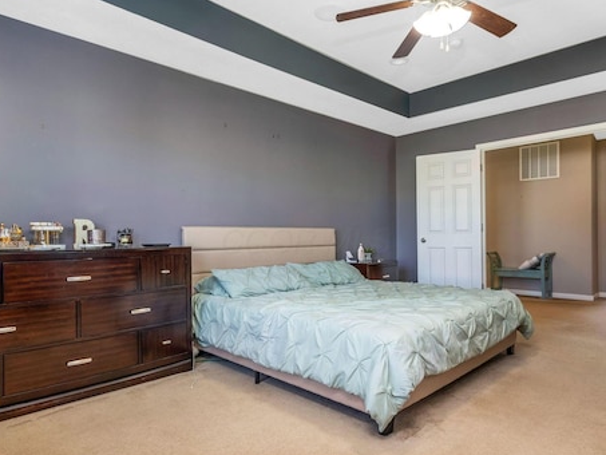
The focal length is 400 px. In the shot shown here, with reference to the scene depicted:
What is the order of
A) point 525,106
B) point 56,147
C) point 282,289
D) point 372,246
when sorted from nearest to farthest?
point 56,147 < point 282,289 < point 525,106 < point 372,246

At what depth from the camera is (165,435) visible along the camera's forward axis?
2.23m

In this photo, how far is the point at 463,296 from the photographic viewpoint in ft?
11.2

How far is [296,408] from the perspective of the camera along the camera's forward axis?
2.58 meters

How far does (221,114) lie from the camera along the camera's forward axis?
13.9 feet

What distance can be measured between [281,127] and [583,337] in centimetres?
405

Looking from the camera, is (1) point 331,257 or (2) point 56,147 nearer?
(2) point 56,147

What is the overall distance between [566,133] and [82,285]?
5.32 metres

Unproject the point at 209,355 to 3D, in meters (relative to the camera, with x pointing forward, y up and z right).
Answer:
(3.73, -1.21, -0.88)

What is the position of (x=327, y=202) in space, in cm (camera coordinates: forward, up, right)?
(530, 32, 32)

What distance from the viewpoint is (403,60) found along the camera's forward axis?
14.0 feet

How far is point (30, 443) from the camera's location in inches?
84.6

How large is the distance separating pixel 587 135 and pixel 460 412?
6117mm

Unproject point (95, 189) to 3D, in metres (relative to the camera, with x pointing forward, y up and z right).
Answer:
(3.34, 0.31, -1.72)

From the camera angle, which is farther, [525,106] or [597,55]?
[525,106]

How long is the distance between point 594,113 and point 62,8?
5.29 meters

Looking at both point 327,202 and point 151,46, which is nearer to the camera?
point 151,46

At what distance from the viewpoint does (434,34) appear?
2809 mm

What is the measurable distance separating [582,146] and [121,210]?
7150 mm

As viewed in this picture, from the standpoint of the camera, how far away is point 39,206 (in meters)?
3.04

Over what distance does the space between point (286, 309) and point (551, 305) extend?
205 inches

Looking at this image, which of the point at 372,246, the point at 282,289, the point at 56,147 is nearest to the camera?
the point at 56,147

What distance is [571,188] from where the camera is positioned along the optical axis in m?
6.82
